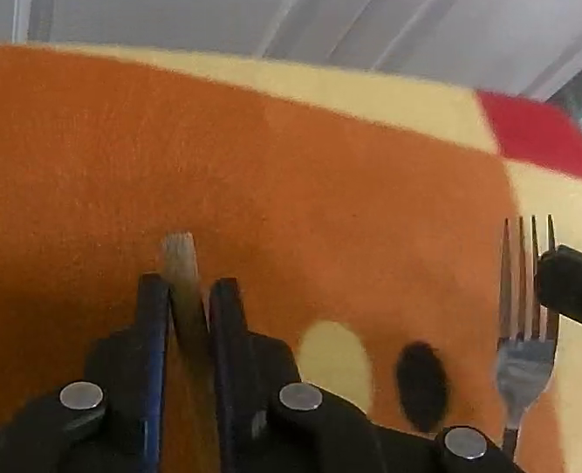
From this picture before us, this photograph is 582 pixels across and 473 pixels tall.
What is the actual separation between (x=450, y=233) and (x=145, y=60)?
0.506 ft

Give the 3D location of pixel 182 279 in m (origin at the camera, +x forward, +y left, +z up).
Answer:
(0.119, 0.024, -0.010)

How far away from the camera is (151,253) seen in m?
0.174

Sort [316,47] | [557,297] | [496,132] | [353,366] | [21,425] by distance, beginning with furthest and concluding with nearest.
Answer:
[316,47]
[496,132]
[353,366]
[557,297]
[21,425]

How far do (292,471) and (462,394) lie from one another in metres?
0.157

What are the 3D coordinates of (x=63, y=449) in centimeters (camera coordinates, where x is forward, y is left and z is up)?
(6.9, 3.1, -3.2)

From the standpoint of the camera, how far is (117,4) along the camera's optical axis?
1.655 ft

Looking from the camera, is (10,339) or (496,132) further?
(496,132)

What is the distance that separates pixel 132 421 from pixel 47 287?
3.66 inches

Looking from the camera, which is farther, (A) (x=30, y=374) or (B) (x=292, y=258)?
(B) (x=292, y=258)

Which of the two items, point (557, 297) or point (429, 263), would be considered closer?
point (557, 297)

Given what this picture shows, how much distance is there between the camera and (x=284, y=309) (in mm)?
189

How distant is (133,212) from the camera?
0.176 meters

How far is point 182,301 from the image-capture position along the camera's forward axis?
0.117 metres

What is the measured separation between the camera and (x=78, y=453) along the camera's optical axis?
0.071 metres

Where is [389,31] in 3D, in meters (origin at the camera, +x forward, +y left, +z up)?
(0.629, -0.130, 0.248)

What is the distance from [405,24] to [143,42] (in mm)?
319

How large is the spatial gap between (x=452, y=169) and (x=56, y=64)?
189 millimetres

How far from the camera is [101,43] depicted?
554 mm

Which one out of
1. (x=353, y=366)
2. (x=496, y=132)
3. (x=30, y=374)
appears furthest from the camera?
(x=496, y=132)

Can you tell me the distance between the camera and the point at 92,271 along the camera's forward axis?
0.533 ft

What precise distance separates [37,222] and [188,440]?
0.278 ft

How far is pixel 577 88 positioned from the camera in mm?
847
